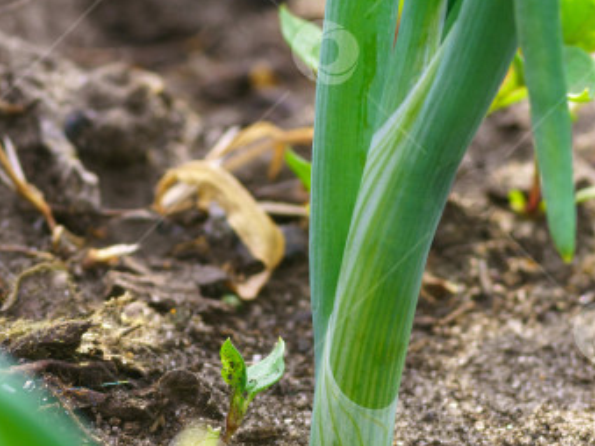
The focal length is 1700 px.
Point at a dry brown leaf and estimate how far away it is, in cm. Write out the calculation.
Pixel: (234, 209)
Edges: (178, 167), (278, 264)
Apparent span = sqrt((278 - 178)^2 + (264 - 167)^2) = 139 px
Actual span ≈ 3.4 cm
Distance = focal length * actual span / apparent span = 1700 * 3.4 / 139 = 41.6 cm
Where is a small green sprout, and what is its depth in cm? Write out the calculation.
Pixel: (248, 380)
Edges: (225, 441), (279, 341)
Apparent span = sqrt((279 - 225)^2 + (441 - 341)^2) = 114 px
Actual span ≈ 2.3 cm
Distance = focal length * actual span / apparent span = 1700 * 2.3 / 114 = 34.3 cm
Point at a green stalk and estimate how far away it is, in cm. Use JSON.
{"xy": [399, 246], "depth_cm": 31.3}
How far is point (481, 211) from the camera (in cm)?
45.2
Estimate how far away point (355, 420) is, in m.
0.329
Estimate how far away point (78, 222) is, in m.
0.420
